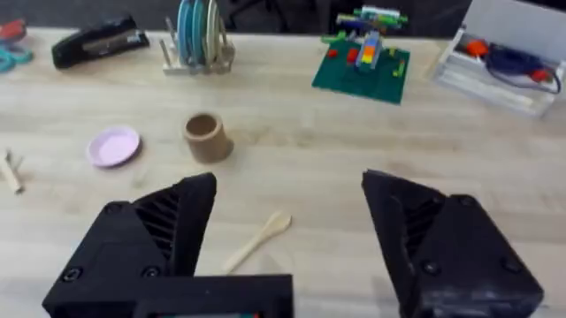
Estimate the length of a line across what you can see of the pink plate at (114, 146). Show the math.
Physical size ≈ 7.8 cm
Edge pixels: (92, 163), (135, 131)
Size in pixels = √((135 − 92)² + (163 − 131)²) = 54 px
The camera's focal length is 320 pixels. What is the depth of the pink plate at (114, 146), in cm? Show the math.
Distance = focal length × physical size / size in pixels = 320 × 7.8 / 54 = 46.2 cm
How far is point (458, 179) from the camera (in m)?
0.468
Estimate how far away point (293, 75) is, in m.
0.619
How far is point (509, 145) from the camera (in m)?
0.505
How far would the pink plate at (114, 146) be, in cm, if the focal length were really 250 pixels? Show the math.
Distance = focal length × physical size / size in pixels = 250 × 7.8 / 54 = 36.1 cm
